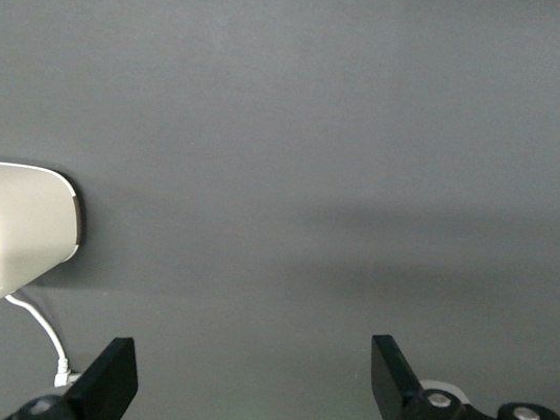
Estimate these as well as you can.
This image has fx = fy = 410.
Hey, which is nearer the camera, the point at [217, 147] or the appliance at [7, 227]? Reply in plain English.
The point at [217, 147] and the appliance at [7, 227] differ in depth, and the closer of them is the appliance at [7, 227].
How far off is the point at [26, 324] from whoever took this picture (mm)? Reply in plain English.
The image puts the point at [26, 324] at a depth of 616 mm.
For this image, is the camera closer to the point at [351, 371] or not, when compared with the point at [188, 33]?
No.
